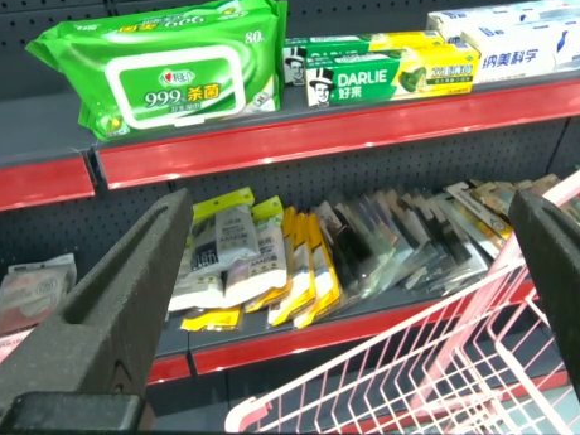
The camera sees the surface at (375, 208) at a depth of 82.7 centimeters.
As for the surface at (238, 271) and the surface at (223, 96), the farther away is the surface at (238, 271).
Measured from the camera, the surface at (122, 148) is 40.9 centimeters away.
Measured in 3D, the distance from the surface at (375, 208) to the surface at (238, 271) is 29.8 centimeters.
